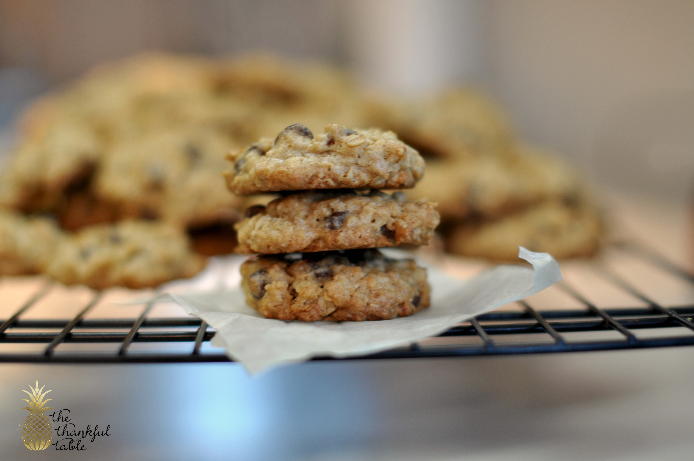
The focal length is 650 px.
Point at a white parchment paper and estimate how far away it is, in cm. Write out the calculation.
Position in the image: (351, 337)
Opposite edges: (165, 295), (559, 278)
Size in pixels = √((559 − 165)² + (295 − 278)²) = 394 px
Actual size ≈ 11.8 cm
Depth = focal length × actual size ÷ size in pixels = 650 × 11.8 ÷ 394 = 19.5 cm
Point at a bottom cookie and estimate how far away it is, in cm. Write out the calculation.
Position in the image: (334, 285)
Opposite edges: (242, 284), (429, 288)
Size in pixels = √((429 − 242)² + (288 − 284)²) = 187 px
Actual size ≈ 5.8 cm
Depth = focal length × actual size ÷ size in pixels = 650 × 5.8 ÷ 187 = 20.2 cm
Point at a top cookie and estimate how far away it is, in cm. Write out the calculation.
Position in the image: (324, 162)
Opposite edges: (224, 171), (422, 159)
Size in pixels = √((422 − 224)² + (171 − 159)²) = 198 px
Actual size ≈ 5.9 cm
Depth = focal length × actual size ÷ size in pixels = 650 × 5.9 ÷ 198 = 19.4 cm
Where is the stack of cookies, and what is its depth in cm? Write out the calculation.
Position in the image: (332, 224)
Opposite edges: (282, 130), (380, 318)
Size in pixels = √((380 − 282)² + (318 − 130)²) = 212 px
Actual size ≈ 6.4 cm
Depth = focal length × actual size ÷ size in pixels = 650 × 6.4 ÷ 212 = 19.6 cm
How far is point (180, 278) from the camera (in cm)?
29.2
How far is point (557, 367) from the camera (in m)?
0.254
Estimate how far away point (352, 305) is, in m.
0.197
